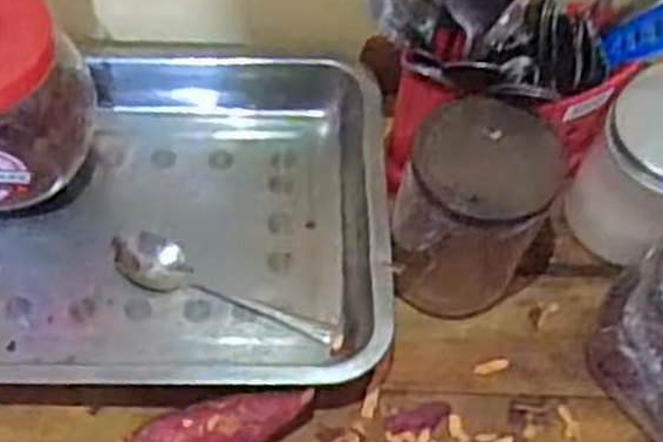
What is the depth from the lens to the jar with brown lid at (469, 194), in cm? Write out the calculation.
Opposite edges: (470, 95), (470, 316)
Real span across the view ~ 13.4 cm
Apparent span = 316 - 95 = 221 px
Focal length ~ 890 px
Distance from the camera = focal length * real span / apparent span = 890 * 13.4 / 221 = 54.0 cm
